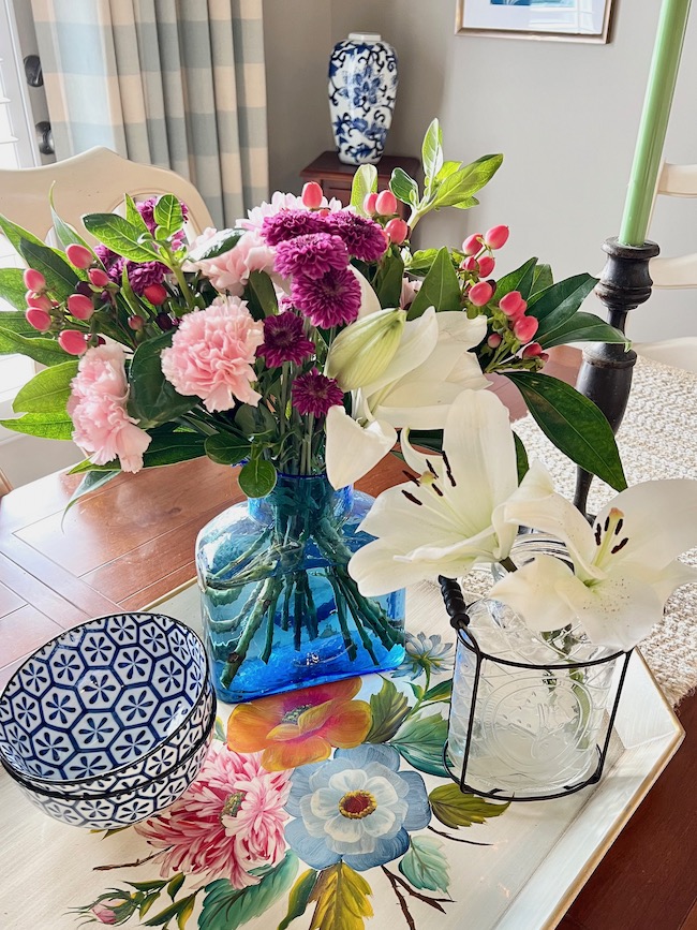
<question>Tell me how far into the scene the black wooden candlestick seen at (612, 356) sits, measured from the camera. Tell me briefly.</question>
<answer>101.9 centimetres.</answer>
<question>Depth of the metal frame of candle holder seen at (482, 657) from the viewer? Tell me briefly.</question>
<answer>84.1 centimetres from the camera.</answer>
<question>The blue glass vase seen at (291, 592) from the black wooden candlestick seen at (612, 356), distance? Answer in a sentence.</question>
<answer>It comes to 31.8 centimetres.</answer>
<question>Distance from camera: which is greater, the blue glass vase seen at (291, 592) or the surface at (188, 510)? Tell me briefly.</question>
<answer>The surface at (188, 510), by depth.</answer>
<question>The white lily seen at (449, 502) — depth? Answer in a sentence.</question>
<answer>It's 81.4 centimetres away.</answer>
<question>Measure how much further back the surface at (84, 586) is relative to the surface at (292, 252). Tell me briefly.</question>
<answer>Close to 32.6 centimetres.</answer>
<question>From the camera, how far is the surface at (48, 793)? Answer in a sentence.</question>
<answer>I'd say 83.7 centimetres.</answer>
<question>How far apart, point to point, are the metal frame of candle holder seen at (482, 657) and the white lily seen at (449, 502)? Tell me briefly.</question>
<answer>~10.9 centimetres</answer>
